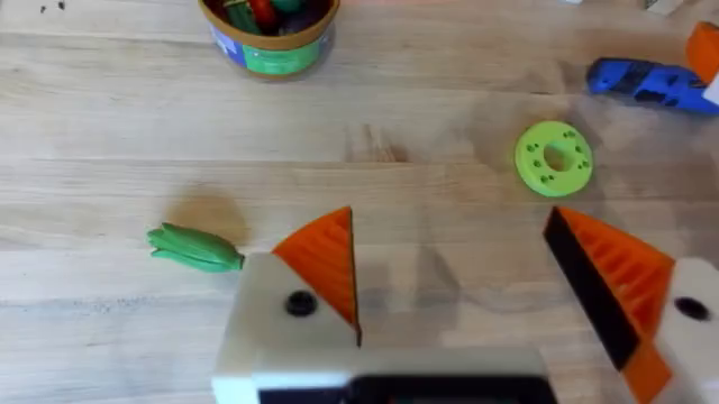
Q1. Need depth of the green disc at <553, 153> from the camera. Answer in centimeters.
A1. 48.5 cm

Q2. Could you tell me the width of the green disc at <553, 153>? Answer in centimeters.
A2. 9.0 cm

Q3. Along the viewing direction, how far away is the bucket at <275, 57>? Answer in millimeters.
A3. 401 mm

